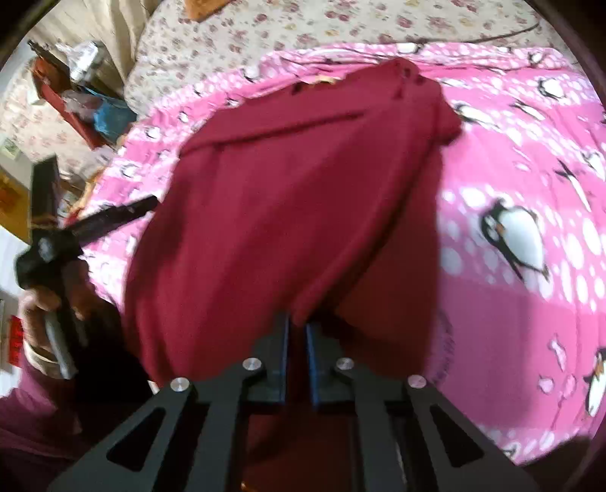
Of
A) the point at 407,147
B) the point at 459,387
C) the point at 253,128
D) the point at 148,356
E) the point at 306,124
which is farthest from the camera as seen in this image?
the point at 253,128

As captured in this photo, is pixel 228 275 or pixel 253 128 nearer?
pixel 228 275

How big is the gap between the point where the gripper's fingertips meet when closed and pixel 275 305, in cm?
1.8

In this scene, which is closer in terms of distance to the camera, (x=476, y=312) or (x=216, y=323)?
(x=476, y=312)

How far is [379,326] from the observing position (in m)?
0.111

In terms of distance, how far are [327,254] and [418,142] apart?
0.352 feet

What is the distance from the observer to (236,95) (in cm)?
42.8

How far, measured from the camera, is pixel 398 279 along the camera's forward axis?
0.381 ft

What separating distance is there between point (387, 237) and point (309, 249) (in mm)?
49

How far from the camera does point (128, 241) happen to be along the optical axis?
32.2 centimetres

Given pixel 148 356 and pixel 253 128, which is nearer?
pixel 148 356

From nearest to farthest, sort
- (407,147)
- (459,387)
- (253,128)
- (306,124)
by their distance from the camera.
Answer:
1. (459,387)
2. (407,147)
3. (306,124)
4. (253,128)

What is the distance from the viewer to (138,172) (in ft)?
1.669

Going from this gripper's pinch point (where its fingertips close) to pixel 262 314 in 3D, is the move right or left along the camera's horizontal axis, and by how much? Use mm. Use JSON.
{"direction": "left", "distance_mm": 20}

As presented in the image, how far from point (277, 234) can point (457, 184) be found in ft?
0.426

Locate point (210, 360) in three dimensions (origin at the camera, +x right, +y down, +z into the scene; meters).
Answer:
(-0.058, 0.072, 0.146)

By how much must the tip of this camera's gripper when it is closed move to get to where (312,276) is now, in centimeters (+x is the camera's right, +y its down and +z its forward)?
(1.1, -2.6, 1.0)

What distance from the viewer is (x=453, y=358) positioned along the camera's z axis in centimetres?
8.9

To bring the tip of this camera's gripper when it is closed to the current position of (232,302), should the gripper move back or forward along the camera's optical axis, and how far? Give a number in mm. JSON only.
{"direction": "forward", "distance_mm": 25}

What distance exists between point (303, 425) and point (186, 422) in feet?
0.236

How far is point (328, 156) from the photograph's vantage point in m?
0.167

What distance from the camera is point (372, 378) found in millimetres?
68

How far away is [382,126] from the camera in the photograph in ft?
0.498

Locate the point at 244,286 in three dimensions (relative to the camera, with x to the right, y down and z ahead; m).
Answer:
(-0.032, 0.019, 0.155)

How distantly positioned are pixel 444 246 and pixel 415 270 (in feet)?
0.075

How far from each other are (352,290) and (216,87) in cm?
57.9

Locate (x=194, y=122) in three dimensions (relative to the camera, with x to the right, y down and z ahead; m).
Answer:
(-0.271, -0.378, 0.520)
